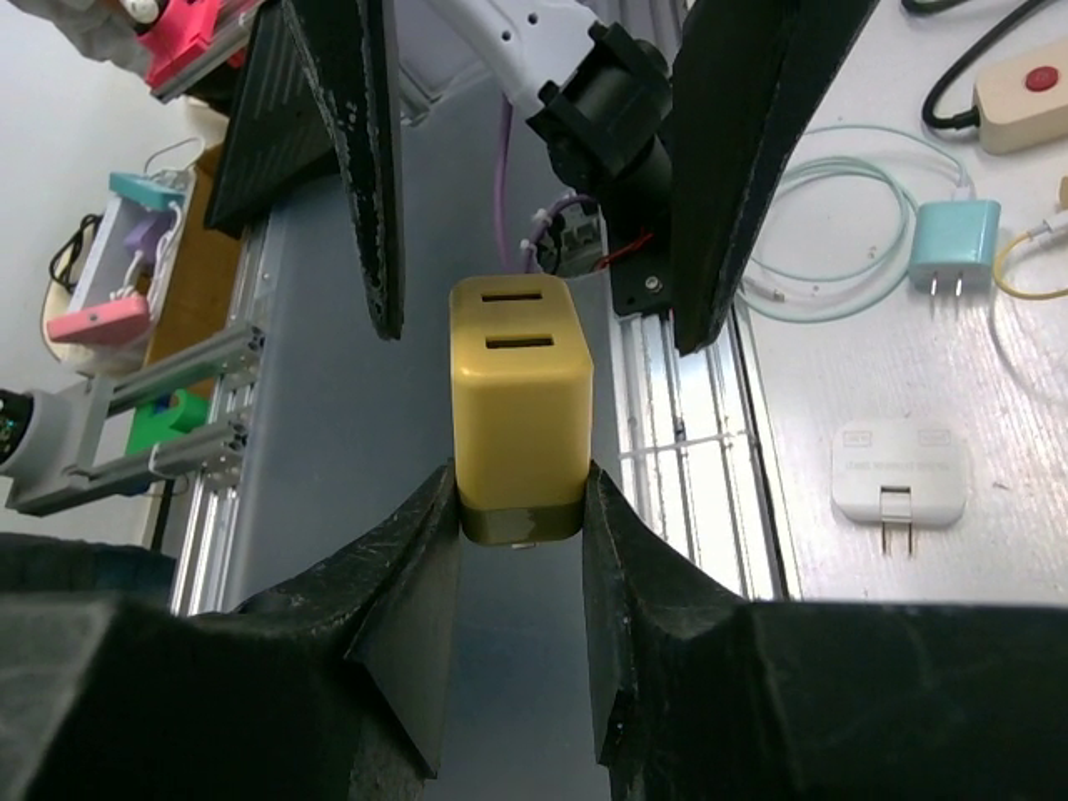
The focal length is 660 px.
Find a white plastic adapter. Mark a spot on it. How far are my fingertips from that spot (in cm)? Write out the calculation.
Where the fingertips would meet: pixel (523, 479), depth ~ 14.9 cm
White plastic adapter: pixel (898, 471), depth ~ 35.4 cm
Forward = object depth - fingertip depth = 35.4 - 14.9 = 20.5 cm
Right of the fingertips ~ 19.6 cm
Down from the fingertips ~ 2.2 cm
Straight-line distance = sqrt(forward**2 + right**2 + down**2) = sqrt(20.5**2 + 19.6**2 + 2.2**2) = 28.4 cm
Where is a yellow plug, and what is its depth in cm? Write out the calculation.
Pixel: (521, 354)
Edges: (452, 411), (591, 407)
Size in the image = sqrt((591 - 452)**2 + (411 - 407)**2) = 139 px
Real size ~ 2.5 cm
Depth = focal length * real size / size in the image = 660 * 2.5 / 139 = 11.9 cm
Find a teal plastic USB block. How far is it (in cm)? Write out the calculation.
Pixel: (955, 241)
Edges: (948, 289), (959, 200)
Size in the image = sqrt((959 - 948)**2 + (289 - 200)**2) = 90 px
Real size ~ 5.2 cm
Depth = focal length * real size / size in the image = 660 * 5.2 / 90 = 38.1 cm
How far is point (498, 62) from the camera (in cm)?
39.3
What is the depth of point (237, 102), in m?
0.98
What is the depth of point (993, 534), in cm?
33.4
